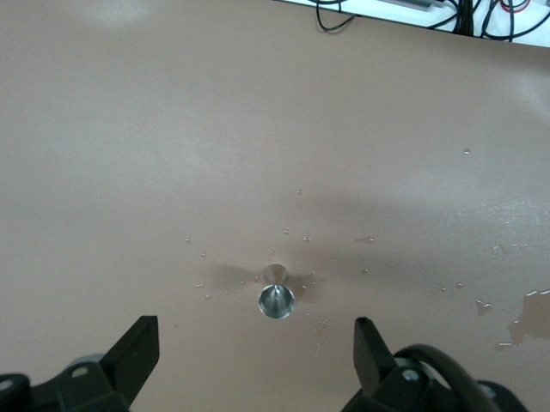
[request] Find the distance between the spot at (193, 184) and the camera. Measure in inches. A rough figure will do. Number only.
[reply] 21
[request] How far off is the small cup @ (275, 300) from whoever took this picture? Measure in inches. A rough figure will do. Number only.
[reply] 18
[request] Find the distance between the spot at (456, 178) and the camera. Measure in inches. A rough figure will do. Number only.
[reply] 22
[request] For my depth test, please say which of the spot at (357, 400) and the spot at (469, 32) is the farther object.
[reply] spot at (469, 32)
[request] Give me the depth of the spot at (276, 73). Measure in inches. A rough figure will do. Number only.
[reply] 21
[request] distance camera the spot at (486, 305)
Measure in inches. A rough figure will do. Number only.
[reply] 23
[request] Estimate the camera's range to the spot at (251, 290). Measure in inches. A rough figure will do. Number only.
[reply] 22
